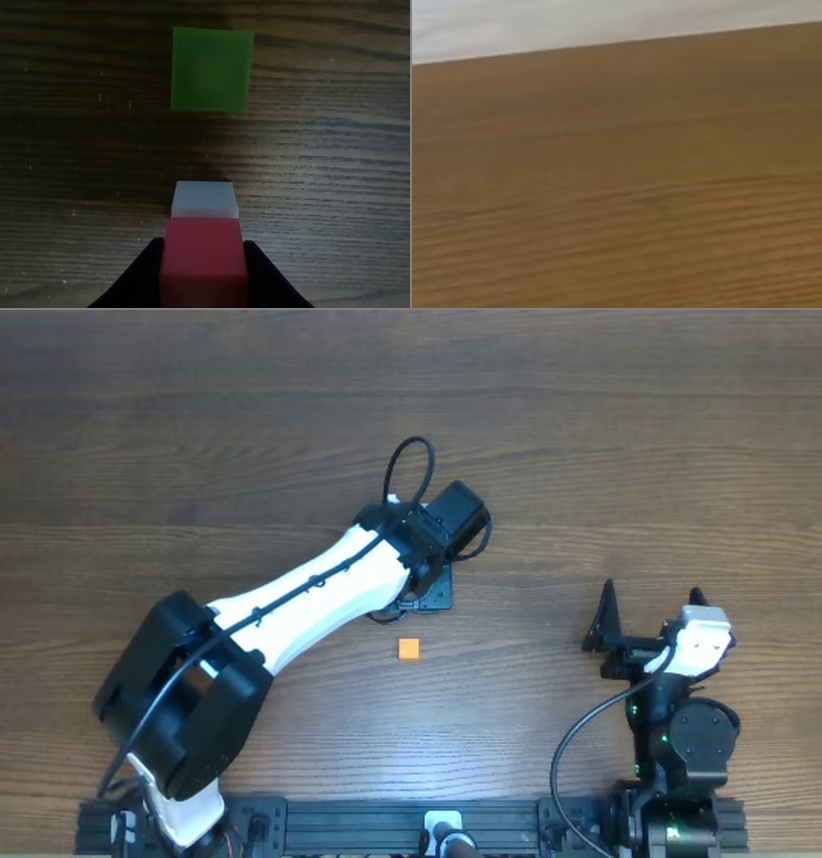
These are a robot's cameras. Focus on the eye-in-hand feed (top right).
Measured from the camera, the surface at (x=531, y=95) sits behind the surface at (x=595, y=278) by 19 centimetres.
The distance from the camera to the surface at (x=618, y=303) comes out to 34 centimetres.
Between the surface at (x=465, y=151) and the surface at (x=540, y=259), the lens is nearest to the surface at (x=540, y=259).
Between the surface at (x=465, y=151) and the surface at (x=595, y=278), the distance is 17 centimetres.
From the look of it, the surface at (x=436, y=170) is 44 centimetres from the camera.
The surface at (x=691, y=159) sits 47 centimetres from the camera.
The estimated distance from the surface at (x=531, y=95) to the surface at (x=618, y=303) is 26 centimetres.
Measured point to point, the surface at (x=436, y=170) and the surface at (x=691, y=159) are 19 centimetres apart.
